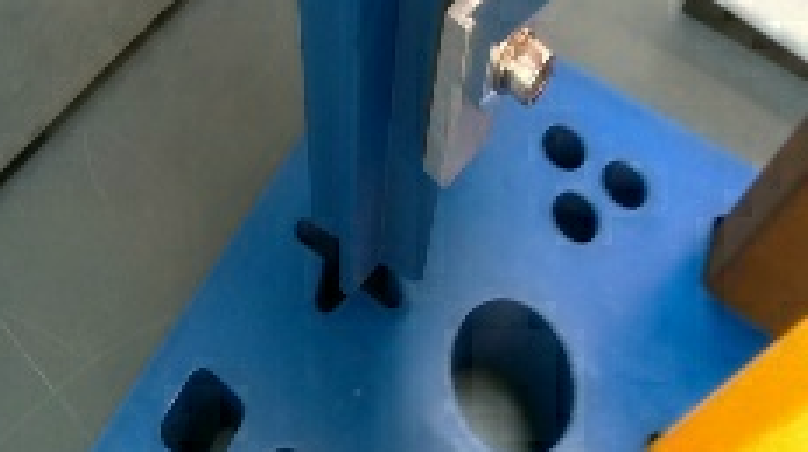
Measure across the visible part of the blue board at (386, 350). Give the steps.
Physical size ≈ 21.1 cm
Edges: (159, 350), (757, 350)
Size in pixels = 757 - 159 = 598 px
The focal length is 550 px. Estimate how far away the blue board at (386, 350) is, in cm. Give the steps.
Distance from the camera = focal length * physical size / size in pixels = 550 * 21.1 / 598 = 19.4 cm
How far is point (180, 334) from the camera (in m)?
0.19
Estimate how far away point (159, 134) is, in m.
0.29
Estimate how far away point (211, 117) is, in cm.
30.1
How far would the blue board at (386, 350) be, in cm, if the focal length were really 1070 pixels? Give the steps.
Distance from the camera = focal length * physical size / size in pixels = 1070 * 21.1 / 598 = 37.8 cm
